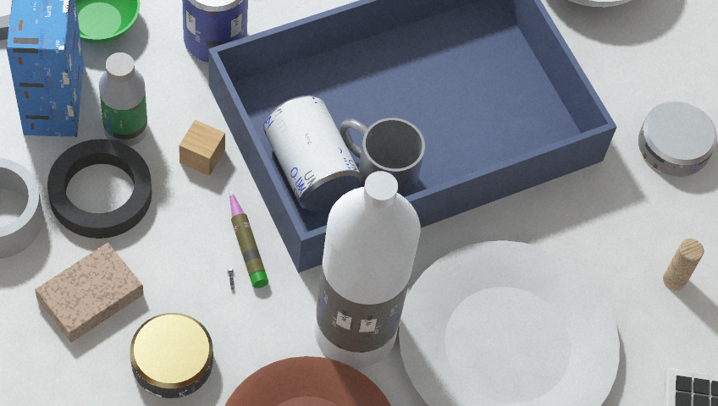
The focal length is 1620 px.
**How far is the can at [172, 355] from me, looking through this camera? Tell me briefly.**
The can at [172, 355] sits 5 feet from the camera.

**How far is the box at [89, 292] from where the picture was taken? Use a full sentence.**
The distance from the camera to the box at [89, 292] is 6 feet.

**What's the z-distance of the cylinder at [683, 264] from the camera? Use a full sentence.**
Measured from the camera, the cylinder at [683, 264] is 6 feet away.

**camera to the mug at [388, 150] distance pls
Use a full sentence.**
Relative to the camera, the mug at [388, 150] sits at a depth of 6 feet.

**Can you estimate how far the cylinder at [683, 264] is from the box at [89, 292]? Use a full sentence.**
A straight line from the box at [89, 292] to the cylinder at [683, 264] would be 2 feet long.

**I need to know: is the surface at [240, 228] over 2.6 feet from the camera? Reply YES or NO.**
YES

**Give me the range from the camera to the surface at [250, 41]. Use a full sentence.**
The surface at [250, 41] has a depth from the camera of 6 feet.

